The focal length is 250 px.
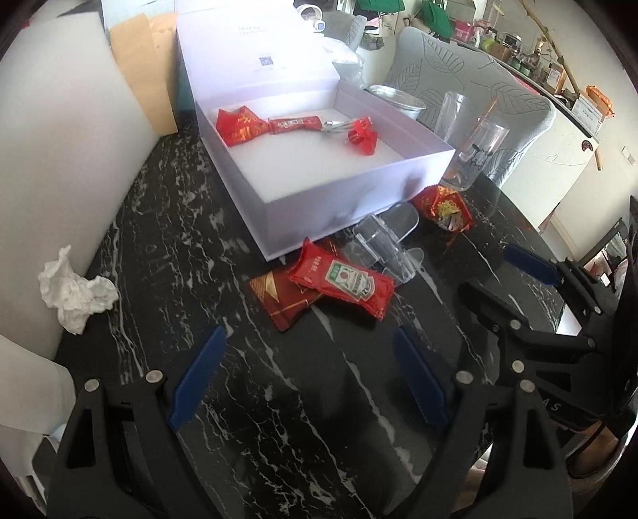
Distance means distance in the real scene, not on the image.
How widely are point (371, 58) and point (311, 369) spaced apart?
2.48 metres

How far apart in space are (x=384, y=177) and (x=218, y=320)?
0.17 metres

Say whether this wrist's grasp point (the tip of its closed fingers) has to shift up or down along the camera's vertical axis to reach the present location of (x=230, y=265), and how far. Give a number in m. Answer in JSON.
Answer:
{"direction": "up", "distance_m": 0.028}

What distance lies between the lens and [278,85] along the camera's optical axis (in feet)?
0.91

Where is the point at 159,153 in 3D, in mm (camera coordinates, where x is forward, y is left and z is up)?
(260, 201, 136)

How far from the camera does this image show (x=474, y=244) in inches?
8.70

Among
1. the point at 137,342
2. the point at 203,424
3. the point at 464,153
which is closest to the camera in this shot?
the point at 203,424

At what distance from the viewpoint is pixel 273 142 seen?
27.4 centimetres

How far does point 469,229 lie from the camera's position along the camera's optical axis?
9.14 inches

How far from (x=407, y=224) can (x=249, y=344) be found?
0.569 ft

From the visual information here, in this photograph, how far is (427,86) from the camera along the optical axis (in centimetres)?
44.4

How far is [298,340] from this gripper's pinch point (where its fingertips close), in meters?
0.03

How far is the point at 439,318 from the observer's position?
0.17 meters

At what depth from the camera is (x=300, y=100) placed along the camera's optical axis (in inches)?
12.30

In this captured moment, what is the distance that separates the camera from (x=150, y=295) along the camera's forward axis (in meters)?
0.16

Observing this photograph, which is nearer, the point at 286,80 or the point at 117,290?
the point at 117,290

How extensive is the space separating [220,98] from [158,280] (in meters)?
0.24

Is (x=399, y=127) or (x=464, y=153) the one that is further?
(x=399, y=127)

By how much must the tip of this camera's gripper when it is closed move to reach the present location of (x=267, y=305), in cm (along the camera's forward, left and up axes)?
(3.2, 2.9, 0.2)

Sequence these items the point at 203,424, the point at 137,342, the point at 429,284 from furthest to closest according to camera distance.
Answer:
the point at 429,284
the point at 137,342
the point at 203,424

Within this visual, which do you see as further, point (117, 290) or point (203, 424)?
point (117, 290)

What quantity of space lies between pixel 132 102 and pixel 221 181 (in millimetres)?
190

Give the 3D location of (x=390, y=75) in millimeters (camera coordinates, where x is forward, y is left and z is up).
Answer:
(497, -212, 481)

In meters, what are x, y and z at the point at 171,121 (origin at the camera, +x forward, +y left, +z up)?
(0.266, 0.197, 0.190)

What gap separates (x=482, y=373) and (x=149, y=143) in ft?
1.48

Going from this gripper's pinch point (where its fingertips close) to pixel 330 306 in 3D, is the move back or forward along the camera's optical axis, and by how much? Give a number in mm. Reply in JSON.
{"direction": "forward", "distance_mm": 40}

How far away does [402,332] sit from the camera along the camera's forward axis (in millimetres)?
102
